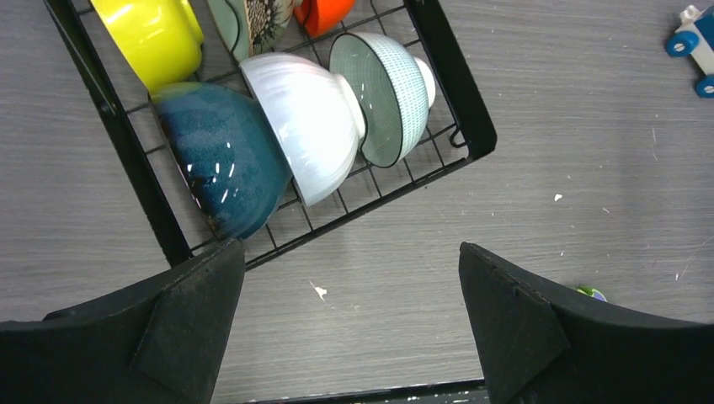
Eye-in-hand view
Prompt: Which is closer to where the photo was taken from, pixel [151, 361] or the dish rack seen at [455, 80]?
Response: Pixel [151, 361].

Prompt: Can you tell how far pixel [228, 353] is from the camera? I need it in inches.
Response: Approx. 13.1in.

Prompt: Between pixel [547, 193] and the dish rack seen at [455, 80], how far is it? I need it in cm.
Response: Approx. 17.1cm.

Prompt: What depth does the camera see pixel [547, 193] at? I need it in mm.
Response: Approx. 400mm.

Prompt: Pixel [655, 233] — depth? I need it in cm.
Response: Approx. 42.6cm.

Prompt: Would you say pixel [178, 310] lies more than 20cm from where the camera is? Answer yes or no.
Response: No.

